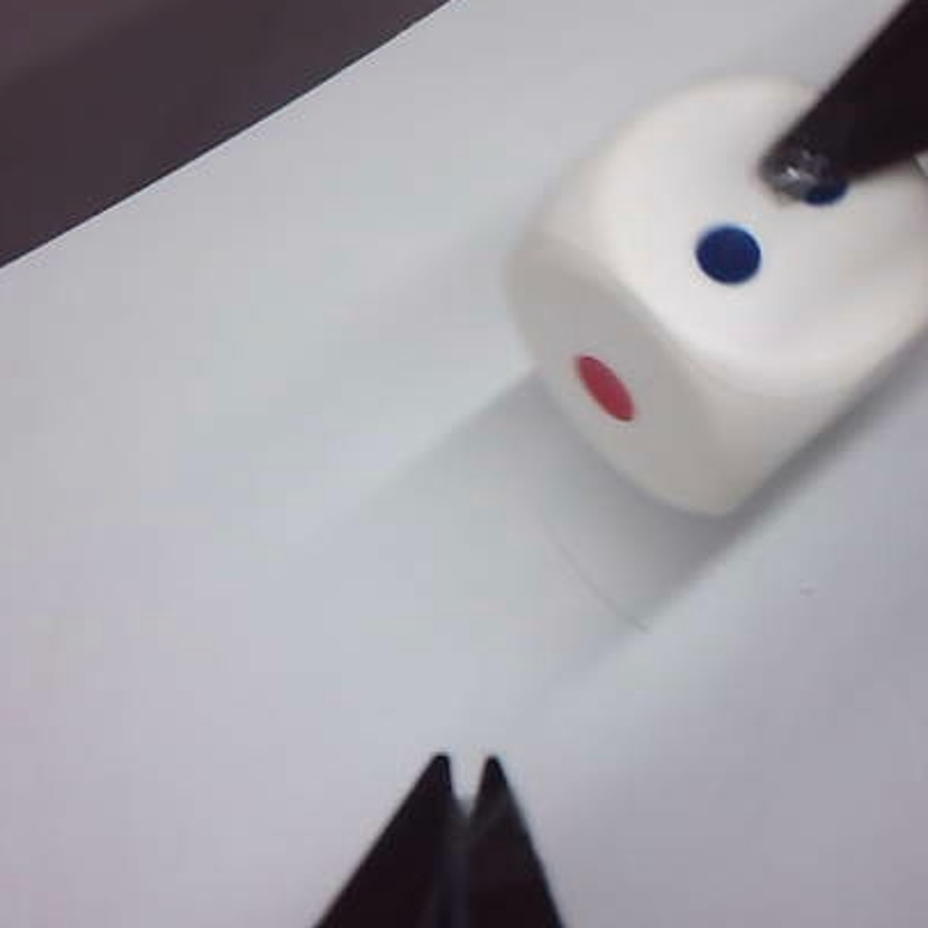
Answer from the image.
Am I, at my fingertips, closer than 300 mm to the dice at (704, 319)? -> yes
